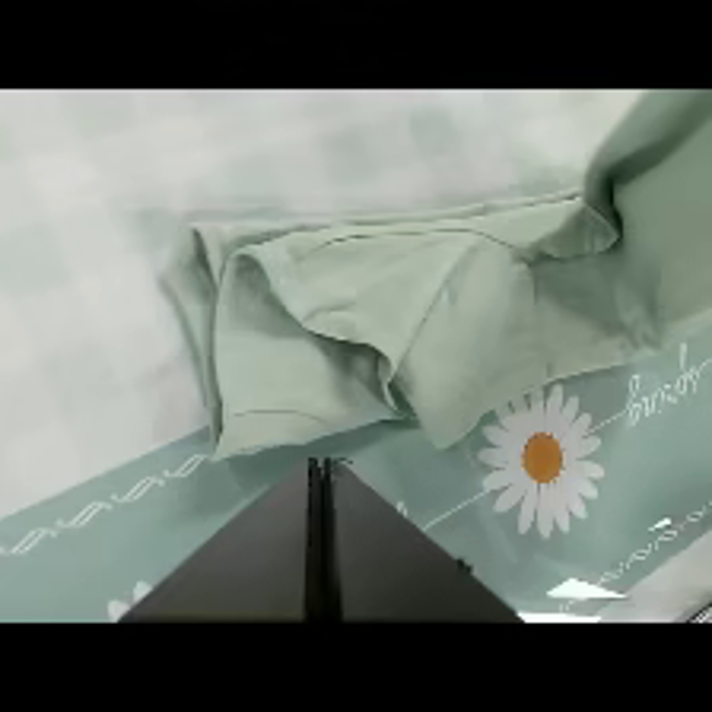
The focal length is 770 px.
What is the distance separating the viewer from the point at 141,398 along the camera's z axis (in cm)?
47.2

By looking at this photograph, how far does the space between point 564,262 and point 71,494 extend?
1.350 feet

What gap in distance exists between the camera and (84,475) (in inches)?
17.87

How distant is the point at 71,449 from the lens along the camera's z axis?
0.452 meters

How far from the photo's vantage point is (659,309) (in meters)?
0.627

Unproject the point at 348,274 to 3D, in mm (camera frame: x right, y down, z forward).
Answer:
(12, -66, 538)

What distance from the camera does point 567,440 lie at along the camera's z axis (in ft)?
1.982

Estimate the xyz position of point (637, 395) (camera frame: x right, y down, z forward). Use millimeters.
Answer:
(256, 23, 638)

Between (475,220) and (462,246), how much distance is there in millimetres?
25

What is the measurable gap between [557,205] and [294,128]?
230 millimetres

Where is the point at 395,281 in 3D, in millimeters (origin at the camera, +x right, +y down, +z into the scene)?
(46, -63, 552)

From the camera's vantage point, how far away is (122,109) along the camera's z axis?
482 mm

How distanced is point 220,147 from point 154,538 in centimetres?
25.7

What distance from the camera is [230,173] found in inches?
20.06

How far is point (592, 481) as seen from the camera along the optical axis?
2.003ft

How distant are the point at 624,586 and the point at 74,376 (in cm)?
45.3

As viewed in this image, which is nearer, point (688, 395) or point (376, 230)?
point (376, 230)

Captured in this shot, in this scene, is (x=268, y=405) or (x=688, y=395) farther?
(x=688, y=395)

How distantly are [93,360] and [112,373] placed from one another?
0.045ft

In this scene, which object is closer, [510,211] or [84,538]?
[84,538]

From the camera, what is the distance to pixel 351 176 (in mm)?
547

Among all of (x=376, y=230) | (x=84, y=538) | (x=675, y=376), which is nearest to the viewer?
(x=84, y=538)

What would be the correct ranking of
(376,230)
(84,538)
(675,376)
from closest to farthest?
1. (84,538)
2. (376,230)
3. (675,376)
